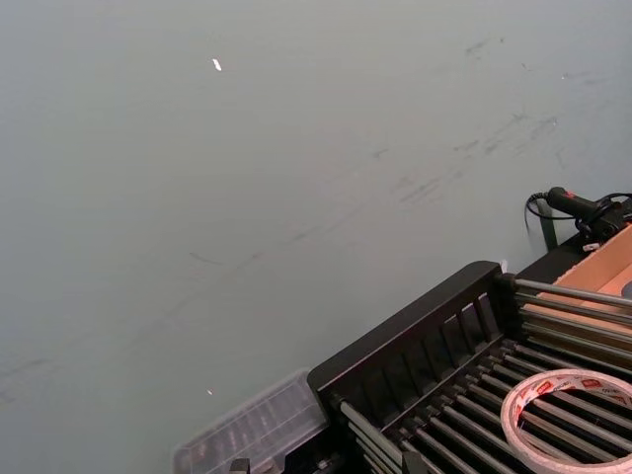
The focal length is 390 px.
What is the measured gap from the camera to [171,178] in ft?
1.244

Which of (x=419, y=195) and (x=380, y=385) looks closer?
(x=380, y=385)

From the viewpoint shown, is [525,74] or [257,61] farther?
[525,74]

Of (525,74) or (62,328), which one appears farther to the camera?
(525,74)

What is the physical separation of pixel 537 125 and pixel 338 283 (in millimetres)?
373

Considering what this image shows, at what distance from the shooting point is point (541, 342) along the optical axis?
40.7 cm

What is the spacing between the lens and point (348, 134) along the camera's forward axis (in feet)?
1.411

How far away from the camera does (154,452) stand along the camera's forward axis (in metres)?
0.447

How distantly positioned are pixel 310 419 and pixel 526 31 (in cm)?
53.8

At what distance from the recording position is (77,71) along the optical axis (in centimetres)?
32.7

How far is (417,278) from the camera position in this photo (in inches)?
20.78

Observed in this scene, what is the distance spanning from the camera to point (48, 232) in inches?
14.20

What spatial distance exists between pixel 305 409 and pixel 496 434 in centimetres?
18.1

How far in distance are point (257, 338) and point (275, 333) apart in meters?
0.022

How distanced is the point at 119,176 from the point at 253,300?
18.8 centimetres

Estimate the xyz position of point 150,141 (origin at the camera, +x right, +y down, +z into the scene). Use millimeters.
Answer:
(-157, -89, 362)

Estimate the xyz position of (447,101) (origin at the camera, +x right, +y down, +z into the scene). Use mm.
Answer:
(157, -166, 476)

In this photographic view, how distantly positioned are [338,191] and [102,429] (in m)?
0.370

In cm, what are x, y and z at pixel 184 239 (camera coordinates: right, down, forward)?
(-13.8, 0.2, 40.1)

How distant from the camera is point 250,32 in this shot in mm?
357

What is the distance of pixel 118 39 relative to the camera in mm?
328
